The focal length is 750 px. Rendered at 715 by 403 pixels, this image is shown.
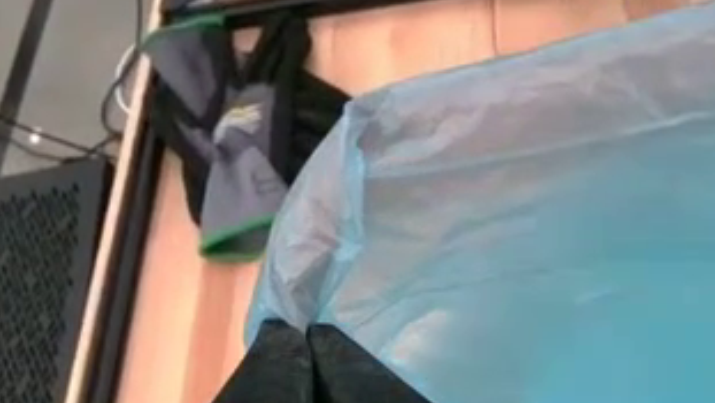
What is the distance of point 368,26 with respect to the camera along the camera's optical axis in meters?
0.638

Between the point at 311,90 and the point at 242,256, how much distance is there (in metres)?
0.143

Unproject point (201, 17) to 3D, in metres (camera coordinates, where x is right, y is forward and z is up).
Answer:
(-0.137, 0.640, 0.159)

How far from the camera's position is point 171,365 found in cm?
52.3

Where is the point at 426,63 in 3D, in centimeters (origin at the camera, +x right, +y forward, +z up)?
(5.1, 60.5, 10.8)

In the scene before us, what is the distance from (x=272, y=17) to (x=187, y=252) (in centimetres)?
22.1

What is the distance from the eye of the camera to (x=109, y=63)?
1.839m

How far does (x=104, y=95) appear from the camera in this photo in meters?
1.790

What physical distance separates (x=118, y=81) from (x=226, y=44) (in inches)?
48.58

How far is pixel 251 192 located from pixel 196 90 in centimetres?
11.5

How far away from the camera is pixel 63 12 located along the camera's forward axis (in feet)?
6.506

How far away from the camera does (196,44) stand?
61.7cm

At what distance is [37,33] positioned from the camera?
197.0 centimetres

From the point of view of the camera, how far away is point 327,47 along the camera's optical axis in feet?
2.092

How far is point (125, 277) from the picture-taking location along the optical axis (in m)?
0.556

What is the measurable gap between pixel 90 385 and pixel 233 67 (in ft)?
0.914

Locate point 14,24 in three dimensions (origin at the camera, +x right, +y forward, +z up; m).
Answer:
(-0.973, 2.013, 0.505)

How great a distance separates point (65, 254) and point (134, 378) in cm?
37.7
